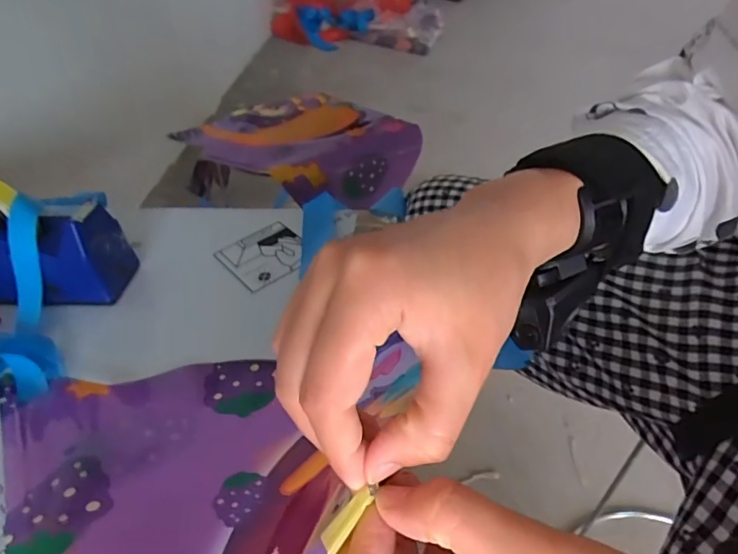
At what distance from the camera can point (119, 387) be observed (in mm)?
441

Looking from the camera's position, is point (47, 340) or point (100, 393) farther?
point (47, 340)

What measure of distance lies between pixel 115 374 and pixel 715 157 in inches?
19.02

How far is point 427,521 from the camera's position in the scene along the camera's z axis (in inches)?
6.24

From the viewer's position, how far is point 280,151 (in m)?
0.89

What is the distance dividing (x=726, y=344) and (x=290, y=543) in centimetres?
33.2

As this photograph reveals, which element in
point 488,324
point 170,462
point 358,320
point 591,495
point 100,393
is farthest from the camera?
point 591,495

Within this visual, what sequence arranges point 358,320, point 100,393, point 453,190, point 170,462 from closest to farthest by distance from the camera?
point 358,320, point 170,462, point 100,393, point 453,190

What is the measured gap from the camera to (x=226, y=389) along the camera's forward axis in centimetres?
43.5

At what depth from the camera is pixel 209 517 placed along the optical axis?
0.32 metres

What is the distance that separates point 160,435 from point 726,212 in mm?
414

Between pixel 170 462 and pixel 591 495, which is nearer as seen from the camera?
pixel 170 462

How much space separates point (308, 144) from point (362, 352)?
0.81 meters

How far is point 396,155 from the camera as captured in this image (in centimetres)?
90.5

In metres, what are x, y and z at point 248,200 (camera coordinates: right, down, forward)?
(-0.256, -0.161, 1.058)

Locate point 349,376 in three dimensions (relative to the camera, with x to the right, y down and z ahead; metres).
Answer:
(-0.006, 0.032, 0.158)

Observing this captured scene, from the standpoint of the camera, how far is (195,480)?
34.7 centimetres

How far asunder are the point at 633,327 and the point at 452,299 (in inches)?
12.14

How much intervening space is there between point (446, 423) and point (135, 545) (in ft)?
0.77

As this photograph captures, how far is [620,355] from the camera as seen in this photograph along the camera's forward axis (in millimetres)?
413

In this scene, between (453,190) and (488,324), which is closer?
(488,324)

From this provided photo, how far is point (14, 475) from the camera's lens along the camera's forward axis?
354 millimetres

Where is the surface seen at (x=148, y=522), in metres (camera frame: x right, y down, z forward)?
(-0.137, 0.153, 0.311)
